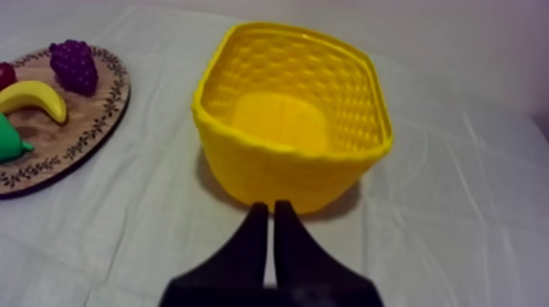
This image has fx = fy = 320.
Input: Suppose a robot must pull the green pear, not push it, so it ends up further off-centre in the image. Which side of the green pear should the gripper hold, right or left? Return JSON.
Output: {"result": "left"}
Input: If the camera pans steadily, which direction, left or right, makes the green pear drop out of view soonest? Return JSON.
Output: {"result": "right"}
